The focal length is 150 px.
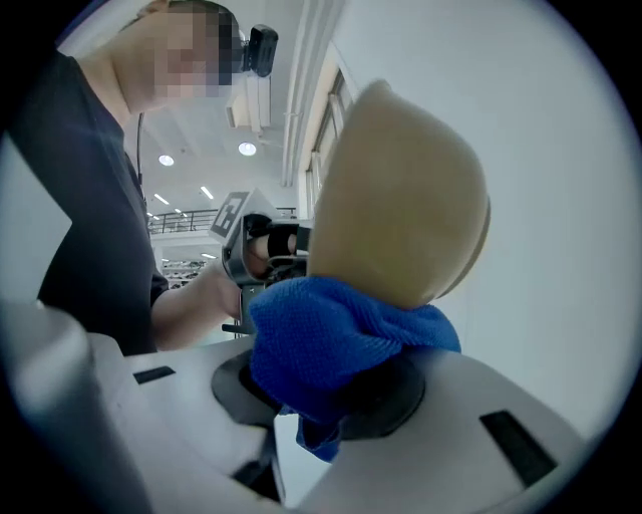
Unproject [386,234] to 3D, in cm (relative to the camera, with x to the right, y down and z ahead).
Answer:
(3.0, -0.9, 6.6)

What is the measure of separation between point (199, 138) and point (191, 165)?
2.622 feet

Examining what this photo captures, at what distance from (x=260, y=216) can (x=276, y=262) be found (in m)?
0.044

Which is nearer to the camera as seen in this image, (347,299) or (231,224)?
(347,299)

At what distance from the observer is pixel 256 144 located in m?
3.620

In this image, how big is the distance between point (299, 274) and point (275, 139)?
5061 mm

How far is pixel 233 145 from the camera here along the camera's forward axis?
3374 millimetres

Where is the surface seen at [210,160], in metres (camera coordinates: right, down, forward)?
(-3.154, -2.645, 3.325)

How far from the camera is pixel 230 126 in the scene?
118.57 inches

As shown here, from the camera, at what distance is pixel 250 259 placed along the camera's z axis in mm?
127

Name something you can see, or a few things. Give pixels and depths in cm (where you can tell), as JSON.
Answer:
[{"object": "cloth", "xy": [321, 336]}, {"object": "bowl", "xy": [401, 201], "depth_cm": 6.2}]

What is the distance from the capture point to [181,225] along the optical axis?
11.912ft

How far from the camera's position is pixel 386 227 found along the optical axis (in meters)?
0.065

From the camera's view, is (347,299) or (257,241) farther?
(257,241)

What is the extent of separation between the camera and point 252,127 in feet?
10.435

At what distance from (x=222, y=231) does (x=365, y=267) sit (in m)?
0.141

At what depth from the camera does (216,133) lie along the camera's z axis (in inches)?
115.84

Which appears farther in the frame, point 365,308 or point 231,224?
point 231,224
